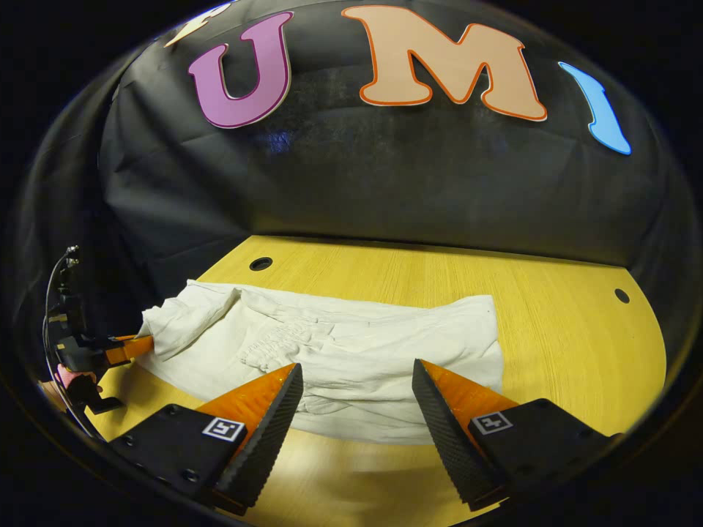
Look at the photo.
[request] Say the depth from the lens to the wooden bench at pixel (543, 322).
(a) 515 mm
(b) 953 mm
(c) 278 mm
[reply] c
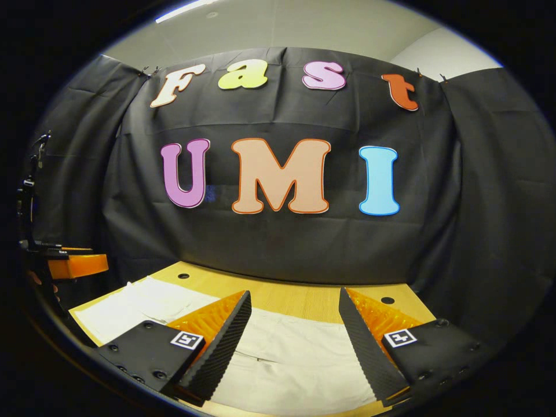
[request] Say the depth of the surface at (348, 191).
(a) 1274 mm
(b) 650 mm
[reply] b
